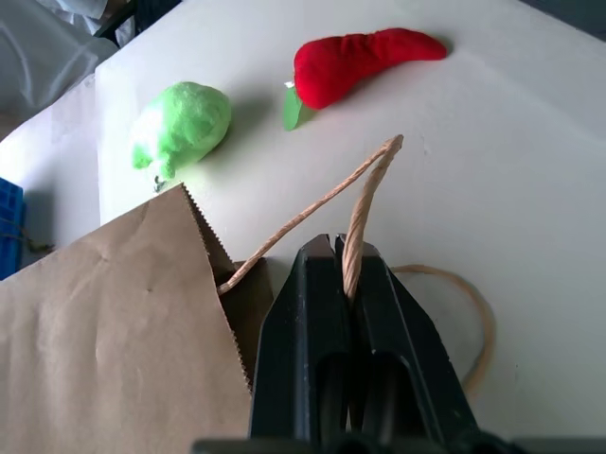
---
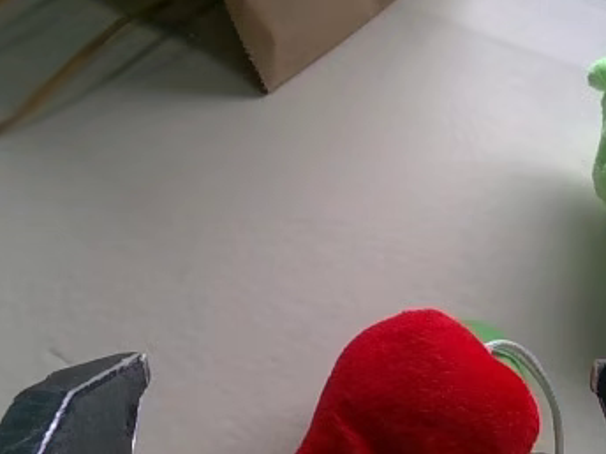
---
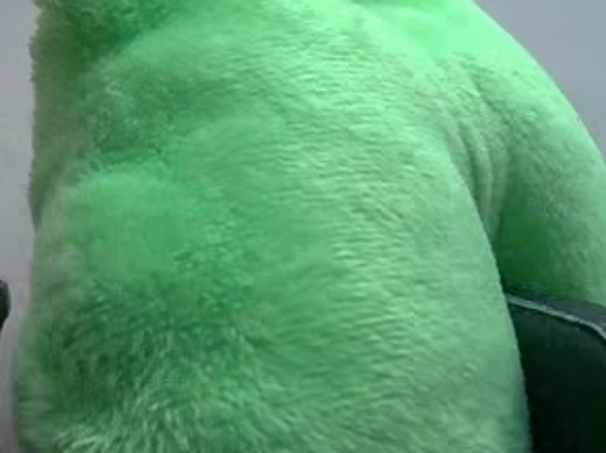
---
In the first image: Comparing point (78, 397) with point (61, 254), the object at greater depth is point (61, 254).
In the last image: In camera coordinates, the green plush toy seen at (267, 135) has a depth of 0.080 m.
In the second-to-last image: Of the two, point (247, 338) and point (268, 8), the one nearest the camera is point (247, 338).
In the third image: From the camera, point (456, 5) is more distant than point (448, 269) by 0.030 m.
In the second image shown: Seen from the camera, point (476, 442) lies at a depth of 0.131 m.
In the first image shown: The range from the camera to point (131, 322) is 0.131 m.
